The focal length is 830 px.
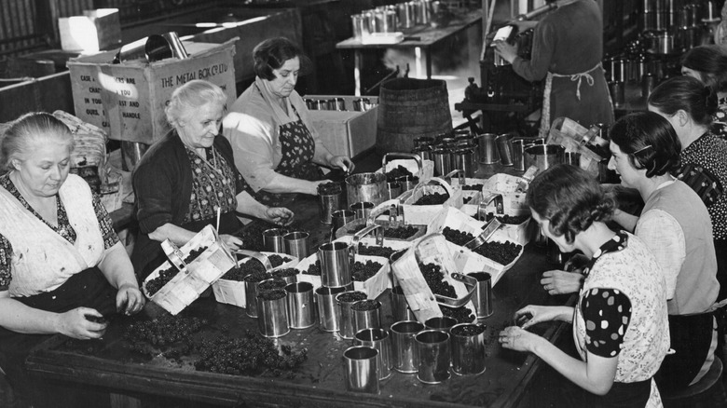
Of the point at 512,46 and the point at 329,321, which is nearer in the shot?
the point at 329,321

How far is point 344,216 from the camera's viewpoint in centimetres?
344

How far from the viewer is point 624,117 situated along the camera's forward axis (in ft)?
9.22

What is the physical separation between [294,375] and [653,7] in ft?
24.6

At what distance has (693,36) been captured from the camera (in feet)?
26.4

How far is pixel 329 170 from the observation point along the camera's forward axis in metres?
4.88

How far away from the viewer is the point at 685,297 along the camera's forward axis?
9.38 ft

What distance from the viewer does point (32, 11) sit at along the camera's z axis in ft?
26.1

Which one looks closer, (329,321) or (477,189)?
(329,321)

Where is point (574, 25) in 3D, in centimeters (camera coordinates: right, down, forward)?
(137, -116, 542)

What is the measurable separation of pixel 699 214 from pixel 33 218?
2.23 meters

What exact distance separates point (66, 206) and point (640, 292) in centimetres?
193

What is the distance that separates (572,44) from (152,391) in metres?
3.98

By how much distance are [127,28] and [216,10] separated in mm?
1589

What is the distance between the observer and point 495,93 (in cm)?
651

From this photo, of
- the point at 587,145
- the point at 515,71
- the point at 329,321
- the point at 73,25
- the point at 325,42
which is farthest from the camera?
the point at 325,42

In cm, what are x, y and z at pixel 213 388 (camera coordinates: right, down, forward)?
(-42, 53, 237)

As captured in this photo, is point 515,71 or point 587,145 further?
point 515,71

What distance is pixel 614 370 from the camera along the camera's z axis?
2166 mm

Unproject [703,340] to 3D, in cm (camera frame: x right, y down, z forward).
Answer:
(116, 47, 284)

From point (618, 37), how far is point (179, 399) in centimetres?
806

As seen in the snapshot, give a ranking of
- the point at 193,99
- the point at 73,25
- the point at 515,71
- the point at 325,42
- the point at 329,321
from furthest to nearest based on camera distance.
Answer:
the point at 325,42 → the point at 73,25 → the point at 515,71 → the point at 193,99 → the point at 329,321

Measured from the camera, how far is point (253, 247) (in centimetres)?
331
